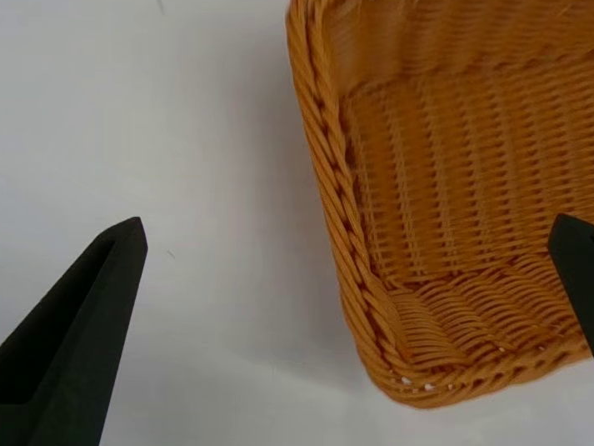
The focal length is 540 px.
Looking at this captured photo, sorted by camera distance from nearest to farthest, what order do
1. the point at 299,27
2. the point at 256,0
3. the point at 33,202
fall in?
the point at 299,27
the point at 33,202
the point at 256,0

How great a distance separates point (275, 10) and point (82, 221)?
0.157m

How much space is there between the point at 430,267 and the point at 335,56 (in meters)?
0.128

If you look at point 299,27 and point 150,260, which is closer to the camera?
point 299,27

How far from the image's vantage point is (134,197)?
288mm

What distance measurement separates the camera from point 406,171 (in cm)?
30.9

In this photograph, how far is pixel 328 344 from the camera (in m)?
0.305

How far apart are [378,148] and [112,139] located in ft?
0.473

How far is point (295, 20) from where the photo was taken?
9.23 inches

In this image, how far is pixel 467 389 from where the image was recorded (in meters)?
0.237

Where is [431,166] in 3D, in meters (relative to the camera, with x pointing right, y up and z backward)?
(0.078, 0.033, -0.312)

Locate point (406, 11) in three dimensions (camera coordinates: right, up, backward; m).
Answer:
(0.052, 0.100, -0.259)

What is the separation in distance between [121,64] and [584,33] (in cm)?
26.5

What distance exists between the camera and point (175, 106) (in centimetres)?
29.5

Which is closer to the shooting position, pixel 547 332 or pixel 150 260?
pixel 547 332

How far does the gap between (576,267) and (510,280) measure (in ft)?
0.664

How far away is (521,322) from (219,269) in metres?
0.161

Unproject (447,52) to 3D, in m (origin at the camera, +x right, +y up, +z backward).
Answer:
(0.084, 0.094, -0.300)

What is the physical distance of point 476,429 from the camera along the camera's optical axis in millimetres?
321

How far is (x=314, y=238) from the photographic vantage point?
307mm

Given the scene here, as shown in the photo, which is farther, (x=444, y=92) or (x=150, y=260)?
(x=444, y=92)

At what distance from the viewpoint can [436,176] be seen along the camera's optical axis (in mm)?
312

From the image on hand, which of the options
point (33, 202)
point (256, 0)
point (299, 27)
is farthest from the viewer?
point (256, 0)
